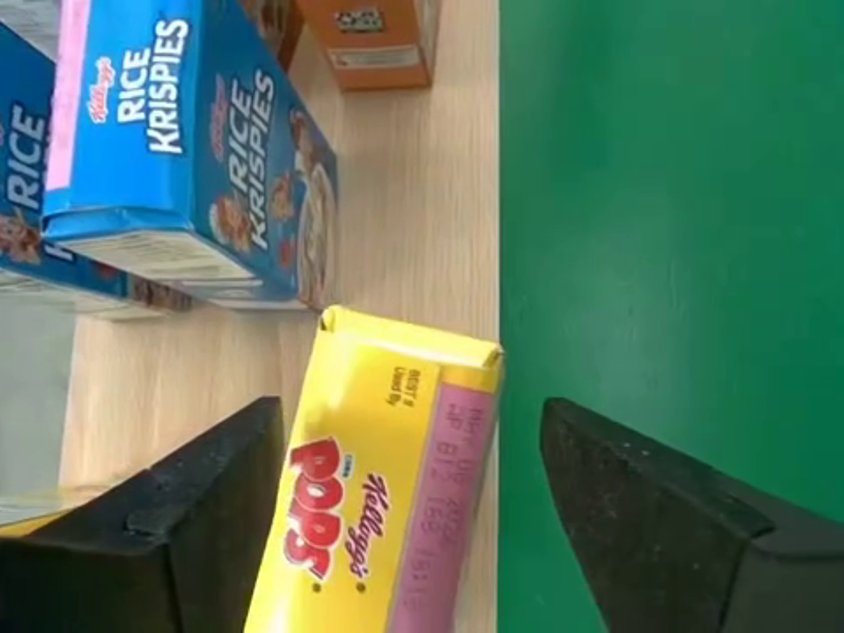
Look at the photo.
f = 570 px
### Say the blue cereal box at (190,199) is blown rightward. Does it drift toward the middle or the edge of the image?
the middle

### If something struck the blue cereal box at (190,199) on its left as seen in the photo, would the blue cereal box at (190,199) move toward the edge or the middle of the frame?
the middle

